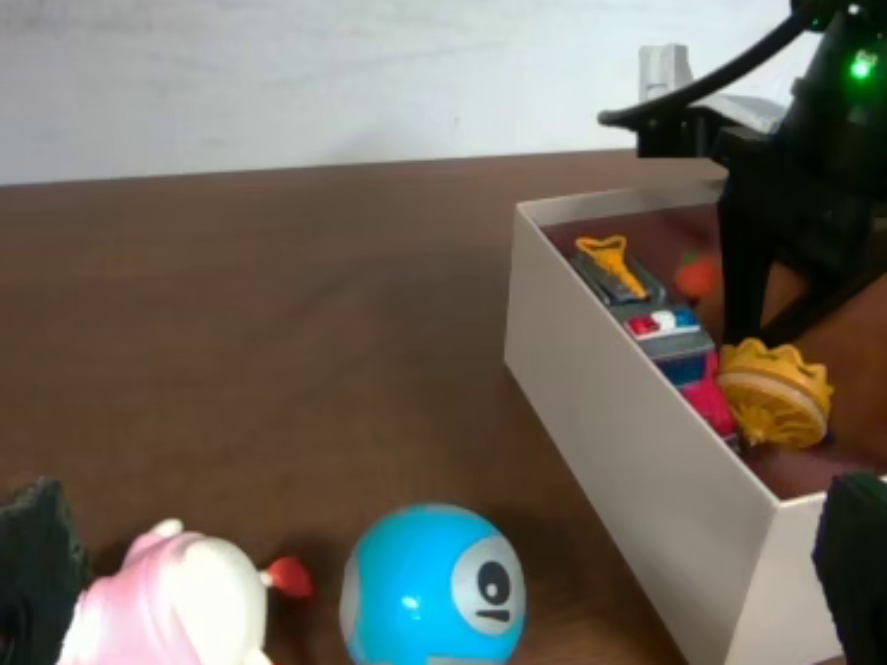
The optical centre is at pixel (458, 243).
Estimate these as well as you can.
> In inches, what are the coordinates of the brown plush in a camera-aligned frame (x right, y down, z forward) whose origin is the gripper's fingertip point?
(7.1, 0.4, 9.2)
